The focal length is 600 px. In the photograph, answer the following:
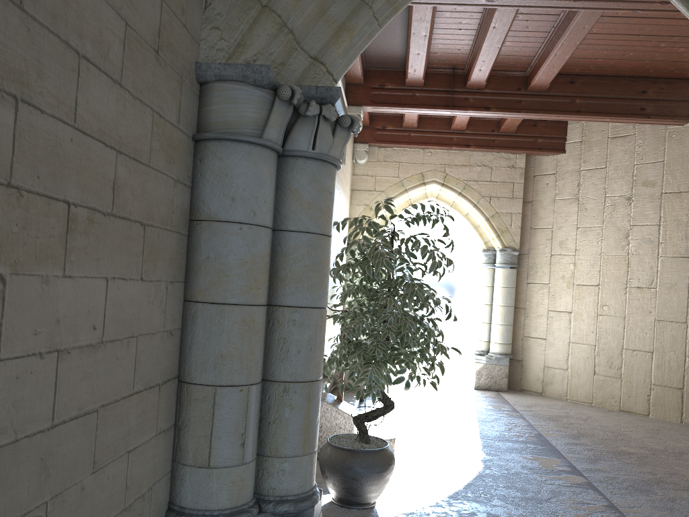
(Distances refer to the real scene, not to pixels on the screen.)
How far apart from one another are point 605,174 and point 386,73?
284 centimetres

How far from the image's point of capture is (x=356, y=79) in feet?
18.9

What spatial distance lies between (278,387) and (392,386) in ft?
17.8

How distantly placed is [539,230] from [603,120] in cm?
182

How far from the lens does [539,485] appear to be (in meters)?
3.66

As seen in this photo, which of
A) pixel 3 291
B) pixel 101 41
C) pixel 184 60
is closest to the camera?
pixel 3 291

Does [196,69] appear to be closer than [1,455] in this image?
No

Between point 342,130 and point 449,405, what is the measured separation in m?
4.70

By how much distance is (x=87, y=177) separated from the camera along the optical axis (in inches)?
45.3

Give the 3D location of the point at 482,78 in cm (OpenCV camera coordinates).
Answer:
(127, -192, 551)

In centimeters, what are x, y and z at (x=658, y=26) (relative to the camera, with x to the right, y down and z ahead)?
(245, -202, 465)

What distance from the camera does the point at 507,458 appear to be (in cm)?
424

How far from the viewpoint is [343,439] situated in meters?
3.21

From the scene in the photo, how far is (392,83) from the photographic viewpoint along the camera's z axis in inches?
231

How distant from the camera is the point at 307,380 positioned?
186cm

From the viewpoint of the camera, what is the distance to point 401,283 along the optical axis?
9.72 feet

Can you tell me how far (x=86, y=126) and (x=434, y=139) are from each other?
6548 millimetres

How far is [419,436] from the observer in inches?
186

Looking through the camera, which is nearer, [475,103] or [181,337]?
[181,337]

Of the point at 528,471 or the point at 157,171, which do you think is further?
the point at 528,471

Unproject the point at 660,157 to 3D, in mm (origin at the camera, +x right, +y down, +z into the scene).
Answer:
(3363, -1374, 6346)

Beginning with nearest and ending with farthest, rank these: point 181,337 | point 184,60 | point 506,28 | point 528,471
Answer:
point 184,60 < point 181,337 < point 528,471 < point 506,28

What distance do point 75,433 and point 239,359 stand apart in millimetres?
584
